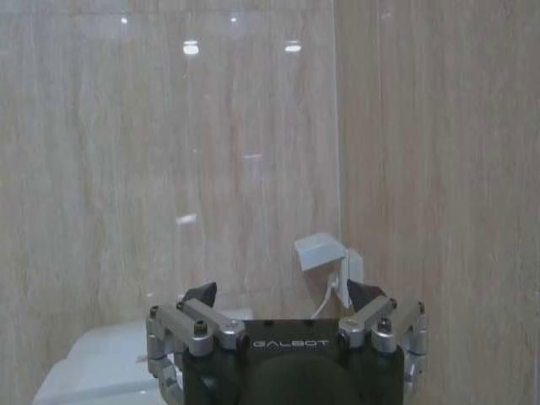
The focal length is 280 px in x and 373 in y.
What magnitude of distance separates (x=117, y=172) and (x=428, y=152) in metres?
0.724

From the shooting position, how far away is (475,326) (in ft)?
1.108

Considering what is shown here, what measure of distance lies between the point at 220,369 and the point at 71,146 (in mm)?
804

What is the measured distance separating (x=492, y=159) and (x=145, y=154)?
73.1 cm

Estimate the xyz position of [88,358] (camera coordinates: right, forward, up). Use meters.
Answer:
(-0.362, 0.537, -0.229)

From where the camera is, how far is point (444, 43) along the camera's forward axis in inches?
14.85

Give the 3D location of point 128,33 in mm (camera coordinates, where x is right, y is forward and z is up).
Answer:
(-378, 724, 339)

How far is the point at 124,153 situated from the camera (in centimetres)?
73.1

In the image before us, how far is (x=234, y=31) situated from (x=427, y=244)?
0.614 metres

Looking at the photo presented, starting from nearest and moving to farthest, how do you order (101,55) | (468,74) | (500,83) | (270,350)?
(270,350) < (500,83) < (468,74) < (101,55)

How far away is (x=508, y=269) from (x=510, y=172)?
0.079m

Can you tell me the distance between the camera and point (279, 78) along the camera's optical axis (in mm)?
754

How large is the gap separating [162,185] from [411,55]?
62.0cm

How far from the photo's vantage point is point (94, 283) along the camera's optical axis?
74.0cm

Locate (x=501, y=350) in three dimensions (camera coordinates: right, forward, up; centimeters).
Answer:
(26.0, 30.5, -12.4)

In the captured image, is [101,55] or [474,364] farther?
[101,55]

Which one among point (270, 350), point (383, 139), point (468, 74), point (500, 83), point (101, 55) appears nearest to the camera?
point (270, 350)

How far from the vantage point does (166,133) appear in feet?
2.417

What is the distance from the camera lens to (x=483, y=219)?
12.70 inches

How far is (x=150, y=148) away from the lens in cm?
73.5

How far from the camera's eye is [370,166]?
0.591 meters

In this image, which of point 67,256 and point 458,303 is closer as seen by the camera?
point 458,303

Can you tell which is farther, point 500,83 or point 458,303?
point 458,303
